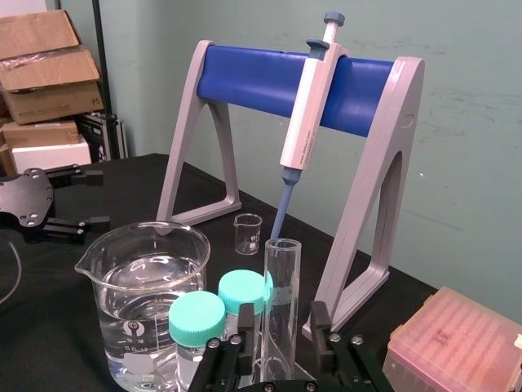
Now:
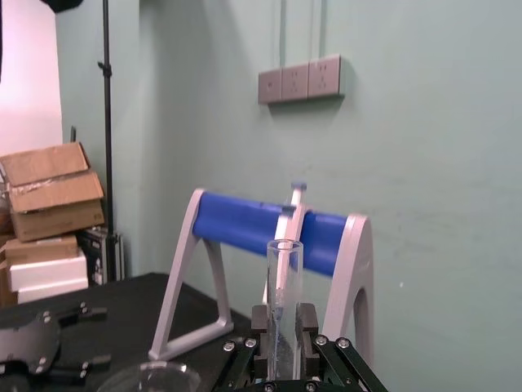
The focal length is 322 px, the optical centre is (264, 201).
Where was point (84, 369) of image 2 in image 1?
[81, 227]
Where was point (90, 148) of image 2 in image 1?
[79, 22]
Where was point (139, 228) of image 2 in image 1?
[140, 114]
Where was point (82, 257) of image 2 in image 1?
[84, 143]
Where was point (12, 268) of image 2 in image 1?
[14, 150]
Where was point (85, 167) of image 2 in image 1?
[75, 42]
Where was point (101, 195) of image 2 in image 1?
[97, 76]
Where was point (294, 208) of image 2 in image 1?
[326, 47]
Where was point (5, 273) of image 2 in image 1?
[7, 156]
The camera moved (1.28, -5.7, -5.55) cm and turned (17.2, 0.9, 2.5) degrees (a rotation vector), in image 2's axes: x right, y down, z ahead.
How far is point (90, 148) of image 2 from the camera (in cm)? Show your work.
Match in image 1: (79, 22)
Lens distortion: small
Corrected for the turn = (79, 22) rotated by (-17.2, -0.9, -2.5) degrees = (87, 140)
Disparity in y = 140 - 148 = -8 px, too small to triangulate
Estimated depth: about 202.6 cm
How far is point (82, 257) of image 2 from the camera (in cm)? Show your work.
Match in image 1: (84, 143)
Lens distortion: small
Corrected for the turn = (84, 143) rotated by (-17.2, -0.9, -2.5) degrees = (78, 248)
Disparity in y = 248 - 257 = -9 px, too small to triangulate
Estimated depth: about 164.8 cm
